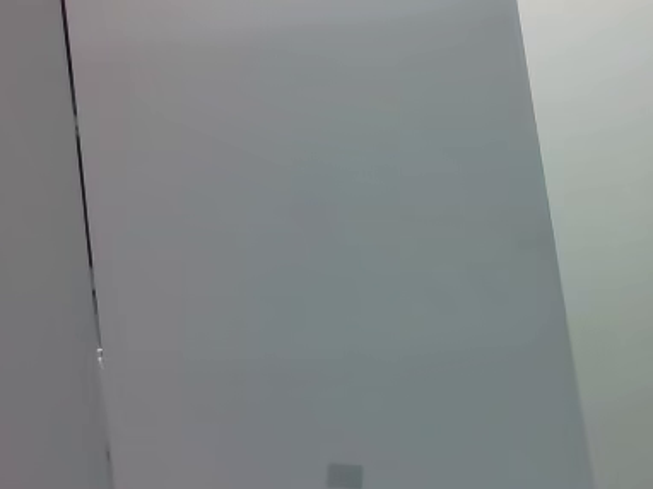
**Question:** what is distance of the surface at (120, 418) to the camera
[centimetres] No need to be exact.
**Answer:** 88 centimetres

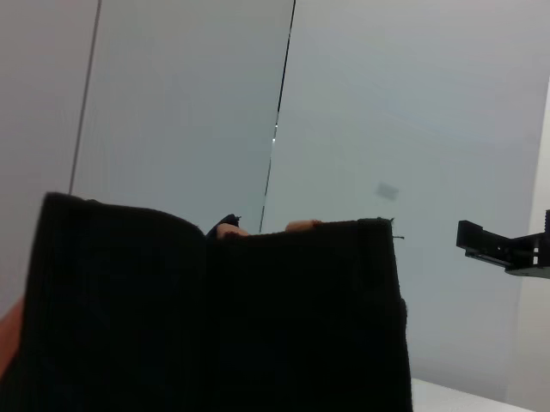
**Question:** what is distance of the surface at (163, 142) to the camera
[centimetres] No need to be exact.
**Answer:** 61 centimetres

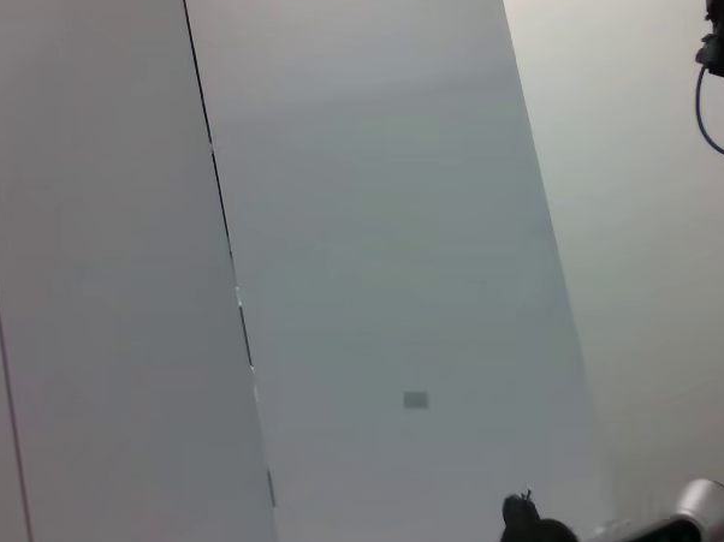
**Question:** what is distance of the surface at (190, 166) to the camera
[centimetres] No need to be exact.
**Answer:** 86 centimetres

